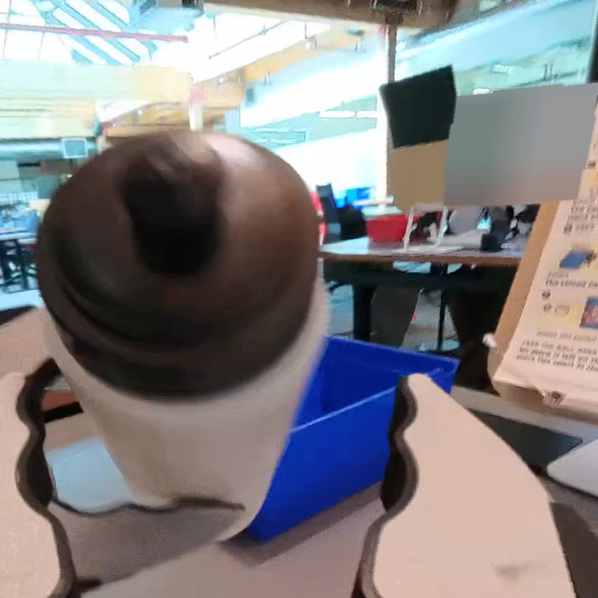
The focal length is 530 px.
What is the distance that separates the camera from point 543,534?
82 mm

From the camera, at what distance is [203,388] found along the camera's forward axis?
110 mm

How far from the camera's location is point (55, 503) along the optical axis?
0.525 ft

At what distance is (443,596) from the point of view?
2.70 inches

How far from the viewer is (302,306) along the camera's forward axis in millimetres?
117

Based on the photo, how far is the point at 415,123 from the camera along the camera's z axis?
7.059 feet
